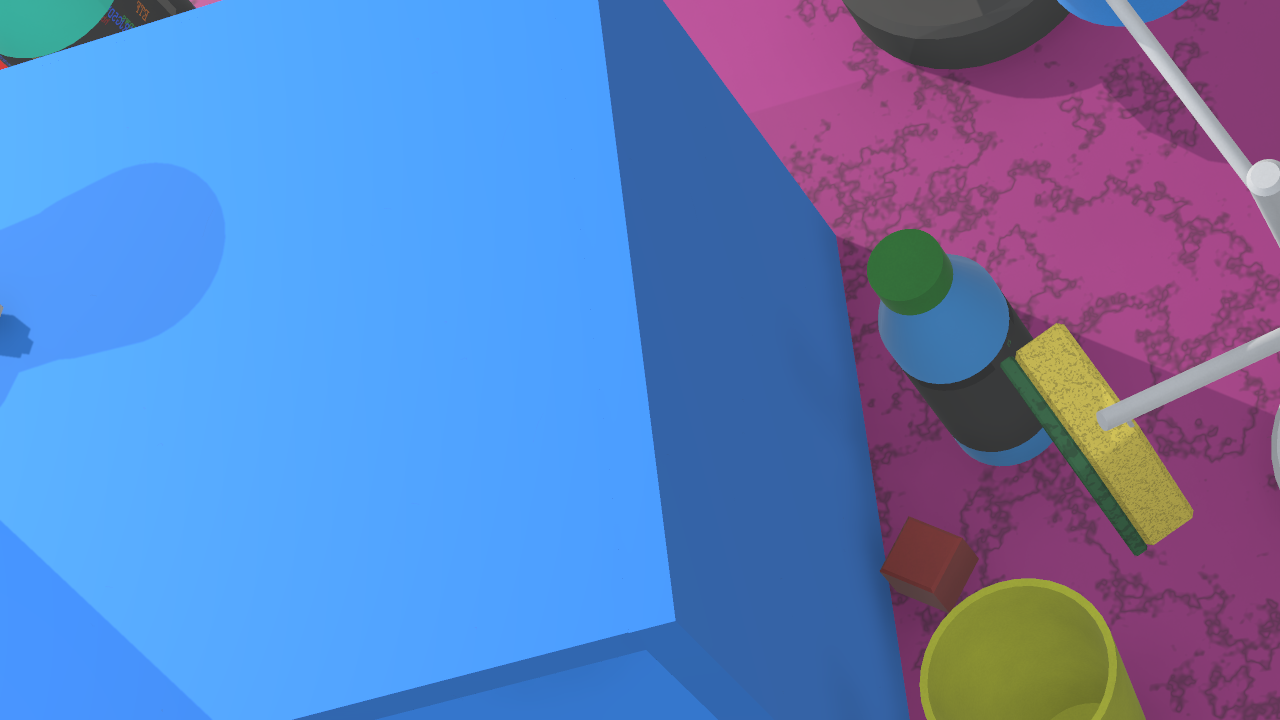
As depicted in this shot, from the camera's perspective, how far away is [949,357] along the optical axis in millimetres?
1549

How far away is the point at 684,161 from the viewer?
1501 mm

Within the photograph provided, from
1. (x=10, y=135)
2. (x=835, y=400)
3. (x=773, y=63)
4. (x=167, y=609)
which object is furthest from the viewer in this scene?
(x=773, y=63)

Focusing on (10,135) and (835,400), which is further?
(835,400)

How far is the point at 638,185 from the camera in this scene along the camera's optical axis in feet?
4.695

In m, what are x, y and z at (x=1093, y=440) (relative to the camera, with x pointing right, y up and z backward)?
(0.162, -0.029, -1.457)

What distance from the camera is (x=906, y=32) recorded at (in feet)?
5.569

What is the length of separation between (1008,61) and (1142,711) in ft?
1.025

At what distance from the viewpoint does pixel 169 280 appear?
1464mm

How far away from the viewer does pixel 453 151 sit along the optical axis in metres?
1.442

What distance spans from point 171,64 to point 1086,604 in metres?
0.391

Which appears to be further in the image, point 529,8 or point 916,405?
point 916,405

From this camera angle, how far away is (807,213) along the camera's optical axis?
1669 mm

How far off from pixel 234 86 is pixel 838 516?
292 mm

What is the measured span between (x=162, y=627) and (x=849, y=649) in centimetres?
28.1

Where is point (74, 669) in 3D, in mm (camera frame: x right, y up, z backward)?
(-196, -107, -1410)

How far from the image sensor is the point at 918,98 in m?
1.721

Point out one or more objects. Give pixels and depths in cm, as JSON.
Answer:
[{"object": "bottle", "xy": [955, 344], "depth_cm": 154.5}]
